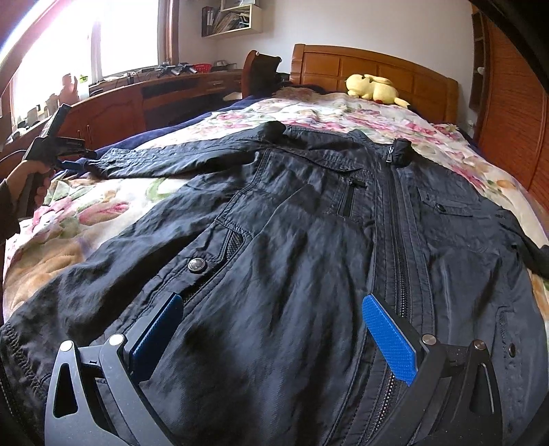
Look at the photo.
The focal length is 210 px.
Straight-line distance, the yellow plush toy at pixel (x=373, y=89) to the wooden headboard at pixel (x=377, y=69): 0.329 m.
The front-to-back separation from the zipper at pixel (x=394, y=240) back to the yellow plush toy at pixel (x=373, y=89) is 0.873 m.
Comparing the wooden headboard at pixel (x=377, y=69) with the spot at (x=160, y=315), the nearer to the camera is the spot at (x=160, y=315).
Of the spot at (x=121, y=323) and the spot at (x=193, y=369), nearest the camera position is the spot at (x=193, y=369).
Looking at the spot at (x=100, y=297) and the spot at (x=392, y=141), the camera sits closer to the spot at (x=100, y=297).
